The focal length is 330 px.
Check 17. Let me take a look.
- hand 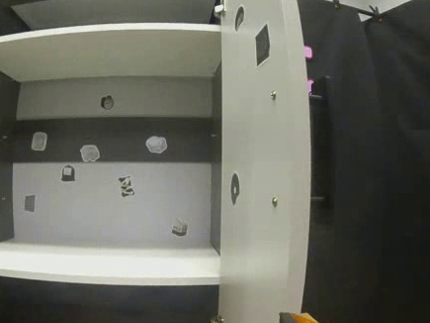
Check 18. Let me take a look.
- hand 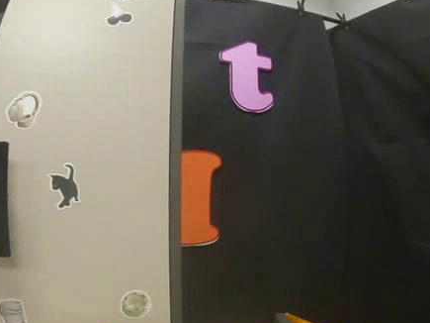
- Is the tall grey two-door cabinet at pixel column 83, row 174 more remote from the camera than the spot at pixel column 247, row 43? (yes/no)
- no
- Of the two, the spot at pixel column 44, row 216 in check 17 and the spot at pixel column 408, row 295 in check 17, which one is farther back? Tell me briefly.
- Looks like the spot at pixel column 408, row 295 in check 17.
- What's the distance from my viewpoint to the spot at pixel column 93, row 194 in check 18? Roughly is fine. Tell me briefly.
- Roughly 375 mm from the viewpoint.
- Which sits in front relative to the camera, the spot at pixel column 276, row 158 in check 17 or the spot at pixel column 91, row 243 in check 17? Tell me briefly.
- The spot at pixel column 276, row 158 in check 17 is closest.
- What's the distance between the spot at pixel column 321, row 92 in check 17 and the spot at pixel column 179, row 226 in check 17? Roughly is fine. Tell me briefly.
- Estimated: 722 mm.
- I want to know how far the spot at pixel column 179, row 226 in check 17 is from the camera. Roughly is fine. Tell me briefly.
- 755 mm, roughly.
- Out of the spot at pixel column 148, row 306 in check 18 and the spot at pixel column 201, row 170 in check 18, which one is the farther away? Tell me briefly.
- The spot at pixel column 201, row 170 in check 18 is the farther one.
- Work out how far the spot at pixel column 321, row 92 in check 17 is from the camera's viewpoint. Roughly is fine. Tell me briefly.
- 1055 mm, roughly.
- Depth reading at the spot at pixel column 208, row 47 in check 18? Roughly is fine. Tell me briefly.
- It's roughly 1016 mm from the lens.
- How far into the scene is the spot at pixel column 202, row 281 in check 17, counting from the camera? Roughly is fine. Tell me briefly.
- That's 438 mm.
